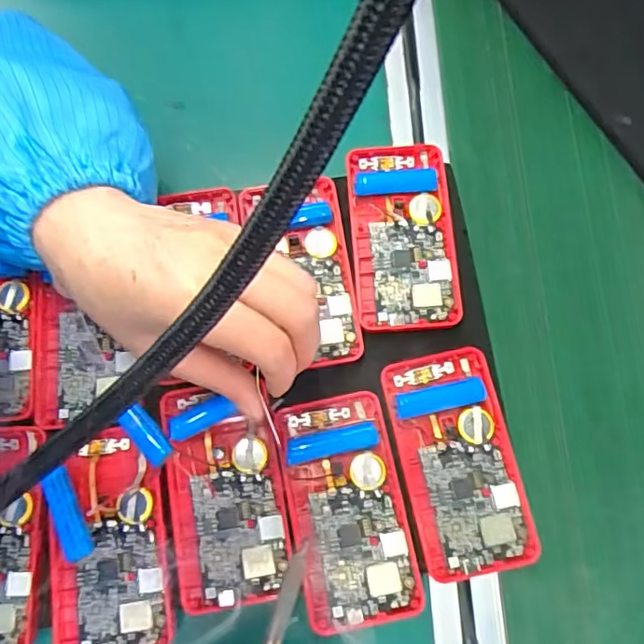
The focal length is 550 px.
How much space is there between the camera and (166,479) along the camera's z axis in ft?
1.04

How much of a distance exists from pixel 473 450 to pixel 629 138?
0.796 ft

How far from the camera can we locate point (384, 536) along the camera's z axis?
0.30m

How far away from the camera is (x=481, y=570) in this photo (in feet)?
0.98

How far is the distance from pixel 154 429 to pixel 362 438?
117 mm

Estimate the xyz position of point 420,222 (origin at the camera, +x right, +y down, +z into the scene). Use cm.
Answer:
(6.3, -6.3, 35.1)

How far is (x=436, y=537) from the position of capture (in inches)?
12.00

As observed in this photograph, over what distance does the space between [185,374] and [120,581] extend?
13.4cm

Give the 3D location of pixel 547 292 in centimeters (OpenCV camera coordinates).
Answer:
(15.1, -2.0, 36.9)

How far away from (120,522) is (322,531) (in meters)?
0.11

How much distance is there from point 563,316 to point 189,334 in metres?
0.33

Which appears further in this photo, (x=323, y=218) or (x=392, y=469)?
(x=323, y=218)

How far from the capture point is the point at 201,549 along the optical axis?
1.001ft

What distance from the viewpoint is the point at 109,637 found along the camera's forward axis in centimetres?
29.4

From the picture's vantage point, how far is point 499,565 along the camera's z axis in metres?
0.30

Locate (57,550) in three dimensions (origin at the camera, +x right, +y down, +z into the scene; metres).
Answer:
(-0.145, 0.125, 0.303)

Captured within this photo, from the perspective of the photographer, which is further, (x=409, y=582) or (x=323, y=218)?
(x=323, y=218)

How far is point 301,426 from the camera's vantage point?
324 millimetres

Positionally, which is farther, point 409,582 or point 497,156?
point 497,156

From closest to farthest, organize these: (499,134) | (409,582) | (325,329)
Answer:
(409,582), (325,329), (499,134)

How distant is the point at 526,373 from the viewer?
0.35 metres

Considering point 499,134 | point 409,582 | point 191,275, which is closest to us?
point 191,275

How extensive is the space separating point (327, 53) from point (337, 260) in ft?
1.55
